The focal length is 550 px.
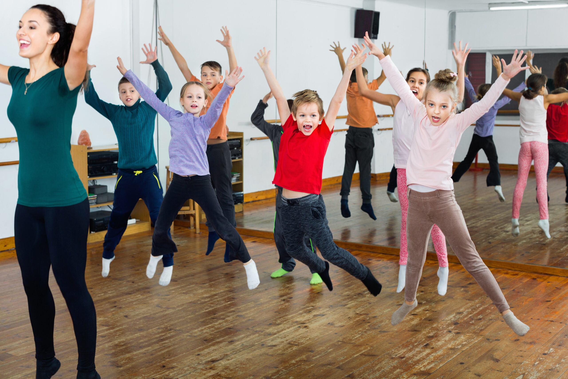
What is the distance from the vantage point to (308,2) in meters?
5.86

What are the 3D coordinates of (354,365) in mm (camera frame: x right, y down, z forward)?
(371, 920, 2891)

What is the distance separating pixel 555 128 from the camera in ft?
15.2

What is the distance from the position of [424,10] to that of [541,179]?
1763 mm

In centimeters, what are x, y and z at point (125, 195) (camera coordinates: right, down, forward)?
(-116, 5, 404)

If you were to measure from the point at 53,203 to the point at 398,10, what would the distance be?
3821mm

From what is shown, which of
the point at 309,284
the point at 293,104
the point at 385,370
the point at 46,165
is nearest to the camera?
the point at 46,165

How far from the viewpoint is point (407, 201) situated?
407 cm

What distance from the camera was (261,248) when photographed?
18.4 feet

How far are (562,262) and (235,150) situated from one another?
3641 mm

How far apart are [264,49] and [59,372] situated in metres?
2.28

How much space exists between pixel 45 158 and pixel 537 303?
330 cm

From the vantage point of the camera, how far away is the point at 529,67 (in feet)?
14.2

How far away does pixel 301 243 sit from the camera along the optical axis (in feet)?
11.2

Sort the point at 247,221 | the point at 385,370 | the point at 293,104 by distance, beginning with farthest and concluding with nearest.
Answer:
the point at 247,221 > the point at 293,104 > the point at 385,370

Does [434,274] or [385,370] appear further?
[434,274]

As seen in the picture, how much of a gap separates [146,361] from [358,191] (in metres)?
3.00

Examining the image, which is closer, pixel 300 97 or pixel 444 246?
pixel 300 97

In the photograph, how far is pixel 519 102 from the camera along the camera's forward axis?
4.57 metres

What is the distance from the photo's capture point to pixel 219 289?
14.0ft

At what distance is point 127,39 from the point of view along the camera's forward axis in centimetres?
628

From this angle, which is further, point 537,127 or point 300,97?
point 537,127

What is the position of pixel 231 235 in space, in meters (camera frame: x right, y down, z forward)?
(-0.37, 0.33, 3.92)
